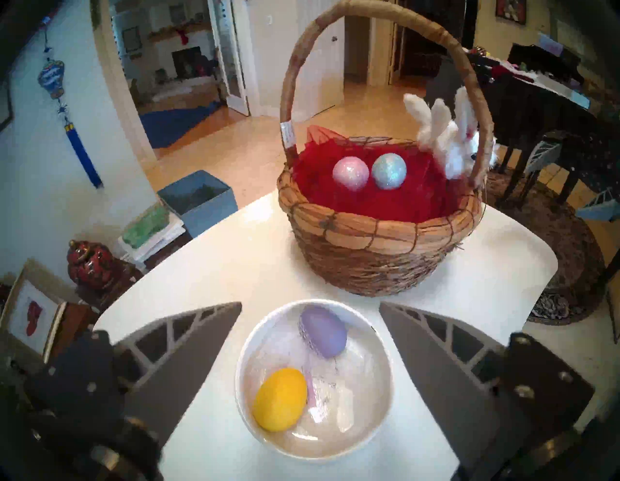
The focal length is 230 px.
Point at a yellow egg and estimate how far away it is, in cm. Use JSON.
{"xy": [279, 399], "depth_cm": 17.8}
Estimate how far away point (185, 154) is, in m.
2.483
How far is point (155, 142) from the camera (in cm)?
279.5
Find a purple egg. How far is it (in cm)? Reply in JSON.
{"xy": [322, 330], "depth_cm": 21.7}
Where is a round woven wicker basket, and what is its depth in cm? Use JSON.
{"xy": [375, 248], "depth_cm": 20.8}
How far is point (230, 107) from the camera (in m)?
3.547
